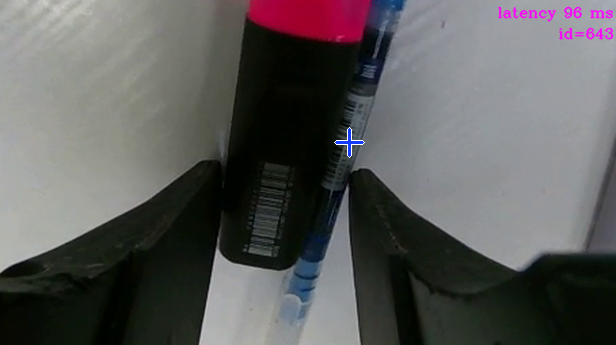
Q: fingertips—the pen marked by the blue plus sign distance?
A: 0.022 metres.
